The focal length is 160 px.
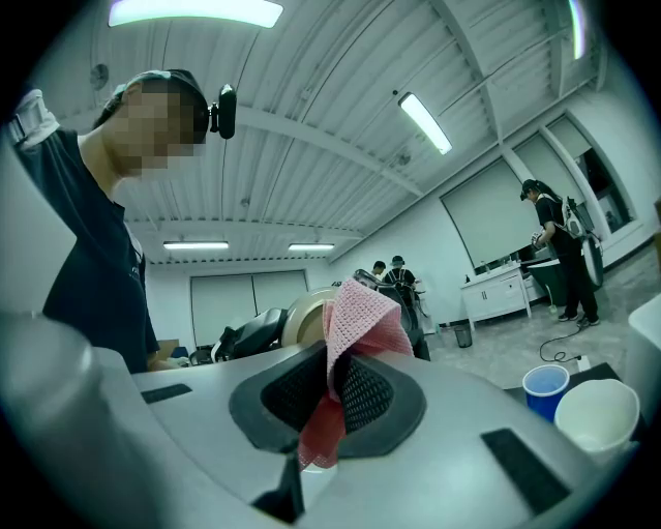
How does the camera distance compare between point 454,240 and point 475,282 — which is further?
point 454,240

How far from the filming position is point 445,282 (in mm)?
2782

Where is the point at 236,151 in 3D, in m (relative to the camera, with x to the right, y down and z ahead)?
(-1.123, -1.342, 1.442)

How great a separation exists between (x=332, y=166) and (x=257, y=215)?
161.8 centimetres

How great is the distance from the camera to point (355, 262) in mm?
4695

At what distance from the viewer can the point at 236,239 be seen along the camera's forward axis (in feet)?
10.186

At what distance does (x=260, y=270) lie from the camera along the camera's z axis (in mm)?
4179

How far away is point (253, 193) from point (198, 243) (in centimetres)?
141.7

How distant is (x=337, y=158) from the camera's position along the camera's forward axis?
195.5cm

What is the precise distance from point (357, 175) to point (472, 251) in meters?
2.618

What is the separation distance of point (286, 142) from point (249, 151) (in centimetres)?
45.5

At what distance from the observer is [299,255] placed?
4784mm

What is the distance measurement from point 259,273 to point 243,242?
1180mm

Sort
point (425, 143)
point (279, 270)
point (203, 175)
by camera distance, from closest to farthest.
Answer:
point (203, 175), point (425, 143), point (279, 270)

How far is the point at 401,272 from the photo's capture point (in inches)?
98.20

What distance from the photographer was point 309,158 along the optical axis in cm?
185.4

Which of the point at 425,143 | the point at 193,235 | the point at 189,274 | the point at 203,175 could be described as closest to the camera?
the point at 203,175

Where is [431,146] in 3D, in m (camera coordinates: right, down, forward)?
(1.647, -1.916, 1.891)

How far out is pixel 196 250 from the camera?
2.884 meters

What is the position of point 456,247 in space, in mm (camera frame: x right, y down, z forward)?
(2527, -328, 2606)

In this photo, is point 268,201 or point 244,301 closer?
point 268,201

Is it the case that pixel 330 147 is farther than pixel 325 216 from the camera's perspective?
No

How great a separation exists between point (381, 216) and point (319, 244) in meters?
1.726
